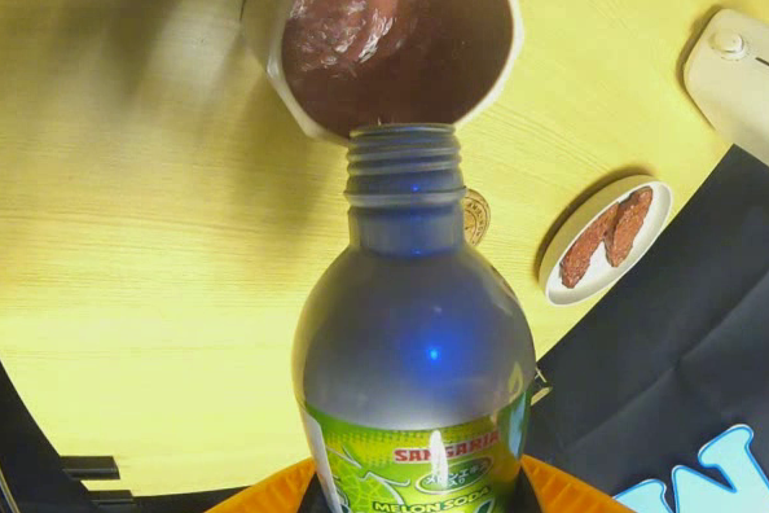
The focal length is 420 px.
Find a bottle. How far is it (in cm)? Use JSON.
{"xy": [413, 337], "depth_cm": 8.4}
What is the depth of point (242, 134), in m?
0.203
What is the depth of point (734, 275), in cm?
55.1
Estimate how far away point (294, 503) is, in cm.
10.6
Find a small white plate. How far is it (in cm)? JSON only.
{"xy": [602, 275], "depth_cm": 53.7}
